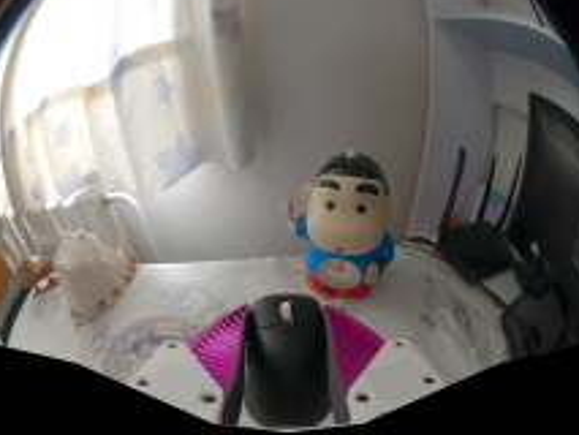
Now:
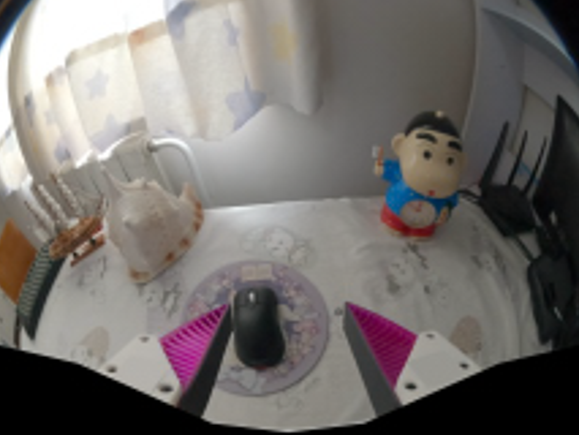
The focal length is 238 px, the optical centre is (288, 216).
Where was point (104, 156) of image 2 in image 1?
[68, 203]
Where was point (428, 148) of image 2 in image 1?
[331, 197]
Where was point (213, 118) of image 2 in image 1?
[145, 175]
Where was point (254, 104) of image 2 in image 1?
[189, 161]
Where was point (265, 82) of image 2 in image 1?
[201, 139]
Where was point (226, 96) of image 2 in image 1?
[157, 154]
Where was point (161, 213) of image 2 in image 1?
[92, 263]
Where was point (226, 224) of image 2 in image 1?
[153, 280]
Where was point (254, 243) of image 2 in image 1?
[171, 300]
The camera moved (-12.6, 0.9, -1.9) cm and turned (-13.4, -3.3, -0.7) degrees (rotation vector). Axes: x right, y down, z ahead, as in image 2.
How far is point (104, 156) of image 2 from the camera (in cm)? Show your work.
Match in image 1: (68, 203)
Lens distortion: too large to triangulate
Depth ~ 52.8 cm
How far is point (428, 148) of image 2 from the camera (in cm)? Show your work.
Match in image 1: (331, 197)
Lens distortion: too large to triangulate
Depth ~ 27.8 cm
